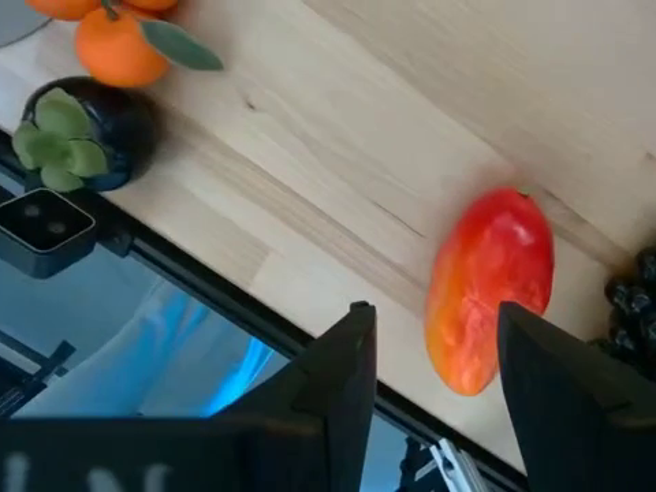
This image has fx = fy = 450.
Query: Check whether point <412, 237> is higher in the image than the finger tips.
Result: Yes.
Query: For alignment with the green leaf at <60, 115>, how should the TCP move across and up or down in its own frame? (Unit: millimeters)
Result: Left 176 mm and up 39 mm.
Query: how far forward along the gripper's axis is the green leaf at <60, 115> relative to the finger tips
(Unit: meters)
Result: 0.129 m.
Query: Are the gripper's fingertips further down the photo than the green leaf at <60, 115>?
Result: Yes.
